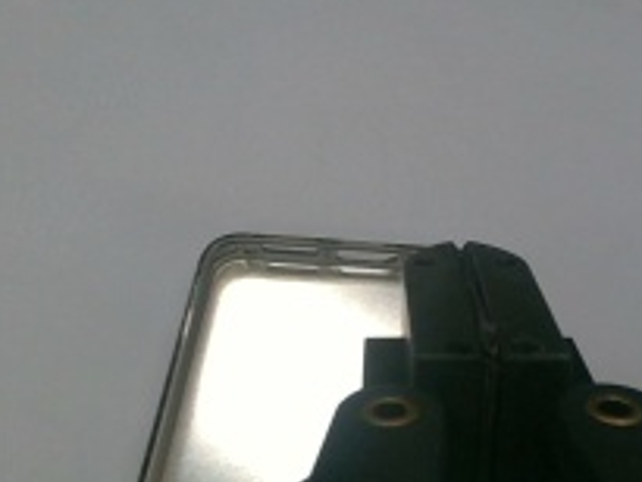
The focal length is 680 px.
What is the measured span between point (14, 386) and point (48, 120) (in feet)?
0.290

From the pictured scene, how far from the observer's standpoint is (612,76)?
0.223m

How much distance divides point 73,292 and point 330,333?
0.065 meters

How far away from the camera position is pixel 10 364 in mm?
165

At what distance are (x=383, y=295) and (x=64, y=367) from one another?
7.7cm

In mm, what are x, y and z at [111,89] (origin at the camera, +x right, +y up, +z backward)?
(-65, 48, -223)

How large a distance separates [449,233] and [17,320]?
0.111 m

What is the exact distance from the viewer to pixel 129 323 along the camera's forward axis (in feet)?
0.560

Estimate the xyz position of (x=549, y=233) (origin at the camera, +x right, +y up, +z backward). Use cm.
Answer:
(6.4, 0.2, -18.3)

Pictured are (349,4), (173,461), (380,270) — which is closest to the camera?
(173,461)

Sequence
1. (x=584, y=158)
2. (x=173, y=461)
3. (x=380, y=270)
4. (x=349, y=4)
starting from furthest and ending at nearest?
(x=349, y=4) > (x=584, y=158) > (x=380, y=270) > (x=173, y=461)

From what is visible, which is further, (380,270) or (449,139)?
(449,139)

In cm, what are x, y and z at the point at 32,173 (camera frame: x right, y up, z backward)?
(-8.0, 1.9, -20.2)

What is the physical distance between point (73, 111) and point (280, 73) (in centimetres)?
6.4

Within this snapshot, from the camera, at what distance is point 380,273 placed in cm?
17.7

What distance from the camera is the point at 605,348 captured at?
0.527ft

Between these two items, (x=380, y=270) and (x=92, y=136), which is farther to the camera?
(x=92, y=136)

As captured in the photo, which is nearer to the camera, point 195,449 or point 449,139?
point 195,449

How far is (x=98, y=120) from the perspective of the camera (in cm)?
21.5

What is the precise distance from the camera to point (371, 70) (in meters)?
0.227

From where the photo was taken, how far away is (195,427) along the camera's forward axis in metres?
0.154

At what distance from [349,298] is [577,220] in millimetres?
69

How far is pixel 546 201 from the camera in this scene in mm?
190
